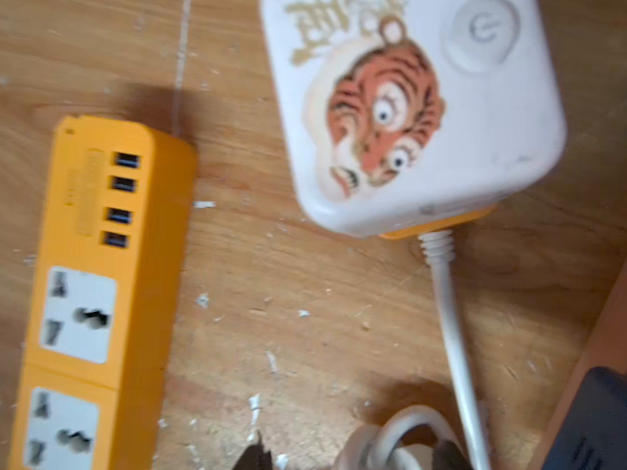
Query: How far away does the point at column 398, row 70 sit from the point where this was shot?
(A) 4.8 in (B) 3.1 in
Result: (B)
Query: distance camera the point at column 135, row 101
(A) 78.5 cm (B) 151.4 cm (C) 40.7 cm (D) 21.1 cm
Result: (D)
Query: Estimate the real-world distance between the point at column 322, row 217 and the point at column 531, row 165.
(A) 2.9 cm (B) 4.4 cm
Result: (B)
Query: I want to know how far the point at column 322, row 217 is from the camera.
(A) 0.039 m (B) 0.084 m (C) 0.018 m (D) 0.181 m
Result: (B)
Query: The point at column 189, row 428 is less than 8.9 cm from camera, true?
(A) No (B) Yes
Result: (A)
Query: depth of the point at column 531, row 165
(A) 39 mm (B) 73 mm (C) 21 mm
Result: (B)
